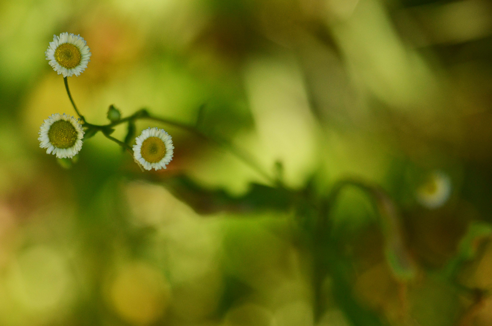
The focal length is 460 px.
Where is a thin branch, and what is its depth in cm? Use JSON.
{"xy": [71, 100], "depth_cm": 12.5}
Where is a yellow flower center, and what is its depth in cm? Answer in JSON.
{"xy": [62, 134], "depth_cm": 13.1}
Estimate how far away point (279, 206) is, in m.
0.178
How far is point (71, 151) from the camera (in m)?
0.131
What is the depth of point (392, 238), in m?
0.167
